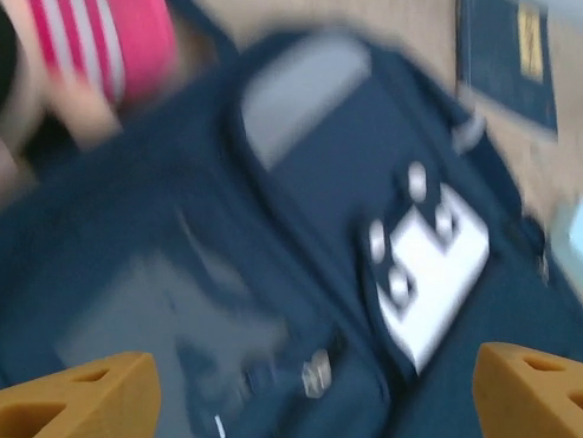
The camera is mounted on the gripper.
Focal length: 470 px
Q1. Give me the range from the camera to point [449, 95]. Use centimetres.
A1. 33.0 centimetres

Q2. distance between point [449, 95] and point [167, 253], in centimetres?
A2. 23.1 centimetres

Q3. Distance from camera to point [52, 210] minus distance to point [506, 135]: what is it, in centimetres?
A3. -25.1 centimetres

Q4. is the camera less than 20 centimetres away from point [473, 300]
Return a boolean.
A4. false

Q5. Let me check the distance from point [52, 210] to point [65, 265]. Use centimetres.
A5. 2.5 centimetres

